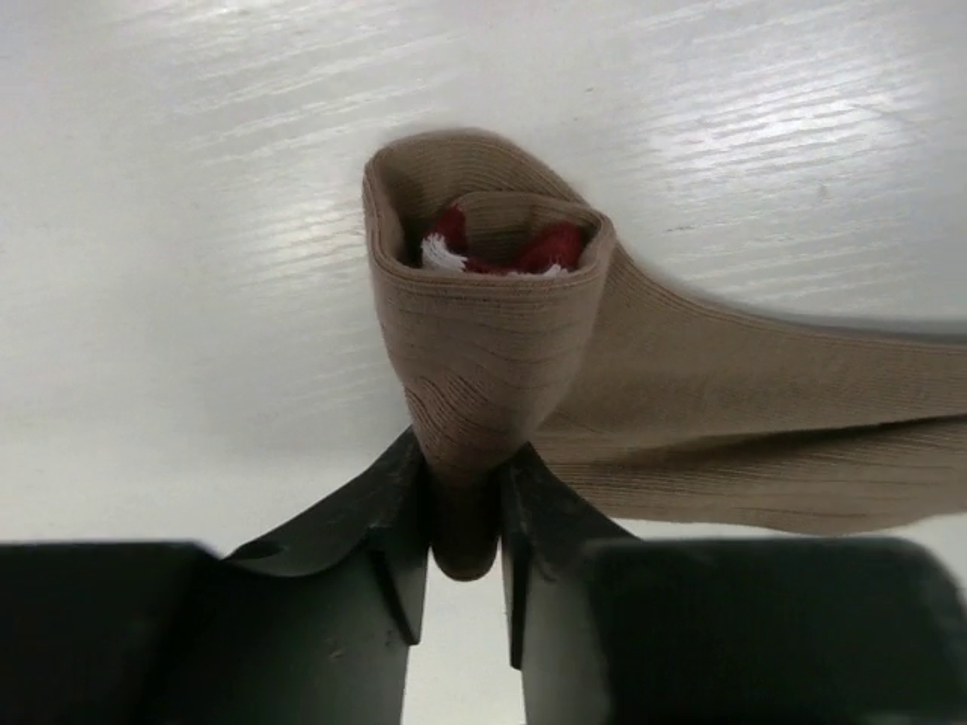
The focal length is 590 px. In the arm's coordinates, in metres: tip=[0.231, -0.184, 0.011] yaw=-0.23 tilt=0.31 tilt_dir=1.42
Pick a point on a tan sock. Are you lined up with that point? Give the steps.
Tan sock: pixel (676, 407)
Where the gripper would land: (464, 435)
Gap right in the picture ≈ 0.051 m
Gap up in the picture ≈ 0.010 m
Picture right, in the arm's axes = (cos(yaw), sin(yaw)) = (cos(-0.23), sin(-0.23)) = (0.974, -0.228)
Picture up, in the arm's axes = (-sin(yaw), cos(yaw)) = (0.228, 0.974)
Move = gap right × picture right + gap up × picture up = 0.051 × (0.974, -0.228) + 0.010 × (0.228, 0.974) = (0.052, -0.002) m
New position = tip + move = (0.231, -0.184) + (0.052, -0.002) = (0.283, -0.186) m
Length of the move = √(0.052² + (-0.002)²) = 0.052 m
Lined up (within 0.02 m)? 0.052 ≥ 0.02, so no
